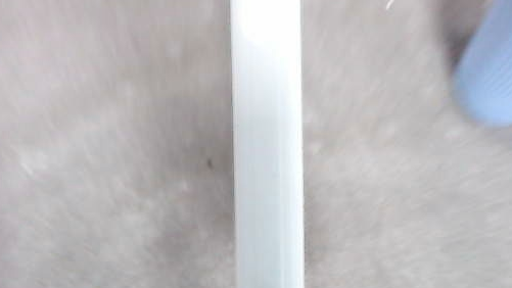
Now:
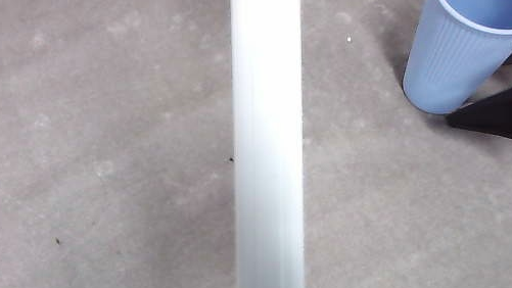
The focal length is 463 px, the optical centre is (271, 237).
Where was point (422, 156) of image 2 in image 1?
[467, 184]
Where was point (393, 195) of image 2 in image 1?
[421, 236]
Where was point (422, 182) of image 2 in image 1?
[462, 221]
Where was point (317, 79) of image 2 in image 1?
[339, 56]
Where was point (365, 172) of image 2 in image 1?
[387, 199]
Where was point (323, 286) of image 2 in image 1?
out of view
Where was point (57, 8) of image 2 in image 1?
out of view
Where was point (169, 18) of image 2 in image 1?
out of view
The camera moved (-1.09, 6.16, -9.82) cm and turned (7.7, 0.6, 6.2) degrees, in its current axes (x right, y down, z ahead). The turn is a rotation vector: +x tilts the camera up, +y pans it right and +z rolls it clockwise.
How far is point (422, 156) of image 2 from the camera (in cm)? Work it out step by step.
Same point in image 1: (467, 184)
Lens distortion: small
Without the rotation = (467, 184) rotated by (-7.7, -0.6, -6.2) degrees = (456, 226)
Shift in y = 226 - 156 = 70 px
Pixels from centre = 226 - 237 = -11 px
Depth = (focal length * move down - pixels from centre * move ahead) / shift = (463 * 6.16 - (-11) * (-9.82)) / 70 = (2852.08 - 108.02) / 70 = 2744.06 / 70 = 39.2 cm
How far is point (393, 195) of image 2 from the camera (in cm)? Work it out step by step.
Same point in image 1: (421, 236)
Lens distortion: small
Without the rotation = (421, 236) rotated by (-7.7, -0.6, -6.2) degrees = (419, 282)
Shift in y = 282 - 195 = 87 px
Pixels from centre = 282 - 237 = 45 px
Depth = (focal length * move down - pixels from centre * move ahead) / shift = (463 * 6.16 - 45 * (-9.82)) / 87 = (2852.08 - (-441.9)) / 87 = 3293.98 / 87 = 37.9 cm
